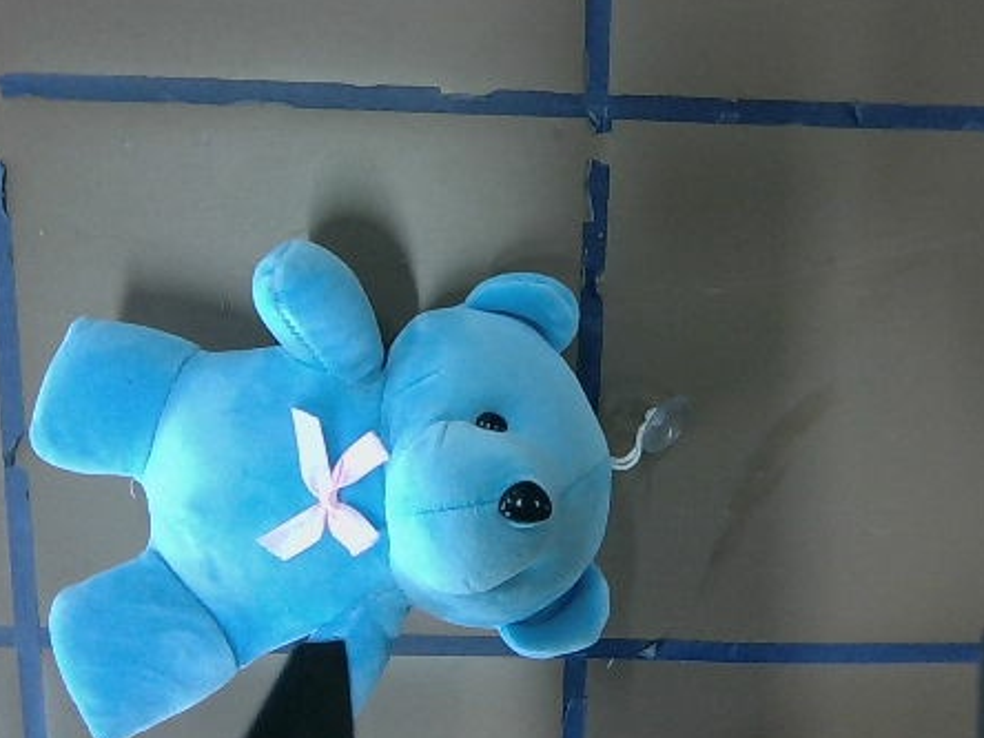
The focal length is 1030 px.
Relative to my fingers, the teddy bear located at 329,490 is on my left.
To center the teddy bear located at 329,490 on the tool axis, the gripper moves 10.5 cm to the left and 4.0 cm down.
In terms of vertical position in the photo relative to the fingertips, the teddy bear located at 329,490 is further up.
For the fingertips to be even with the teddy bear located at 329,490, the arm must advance 21.3 cm.
